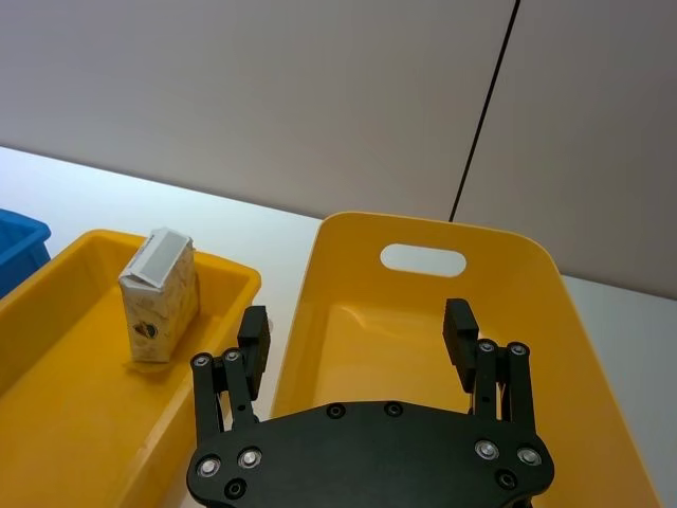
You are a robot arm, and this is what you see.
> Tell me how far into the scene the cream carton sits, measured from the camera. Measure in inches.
Approximately 12.0 in.
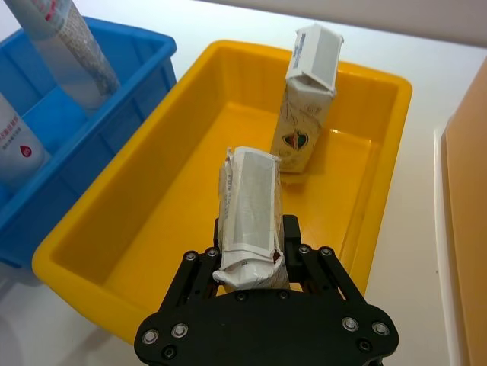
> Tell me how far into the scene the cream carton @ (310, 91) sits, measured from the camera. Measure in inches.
Approximately 7.4 in.
